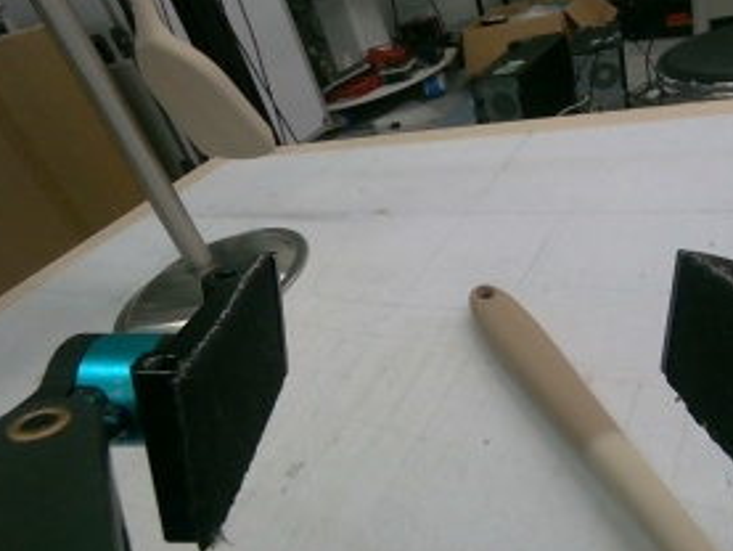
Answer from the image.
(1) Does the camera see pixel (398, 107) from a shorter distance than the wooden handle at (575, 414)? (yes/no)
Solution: No
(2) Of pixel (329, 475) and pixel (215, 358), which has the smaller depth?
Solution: pixel (215, 358)
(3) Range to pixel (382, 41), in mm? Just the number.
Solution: 3416
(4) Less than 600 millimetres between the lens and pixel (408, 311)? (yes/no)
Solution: Yes
